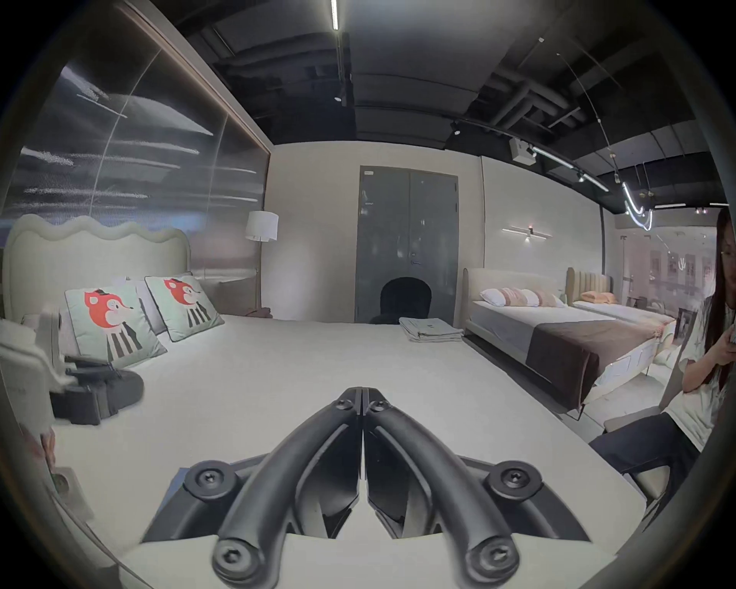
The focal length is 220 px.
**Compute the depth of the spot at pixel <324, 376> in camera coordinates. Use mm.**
The depth is 686 millimetres.

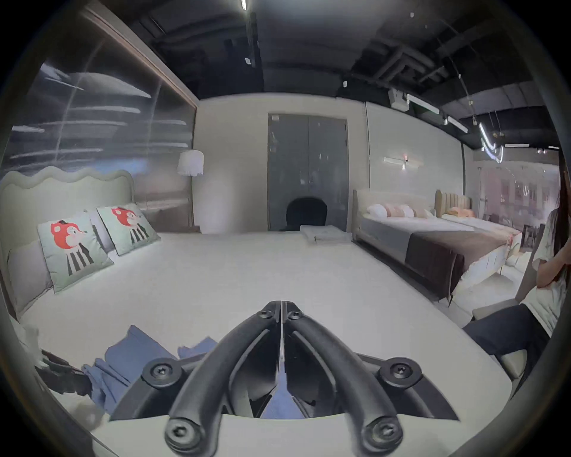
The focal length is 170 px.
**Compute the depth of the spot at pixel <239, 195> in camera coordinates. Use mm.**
The depth is 2782 millimetres.

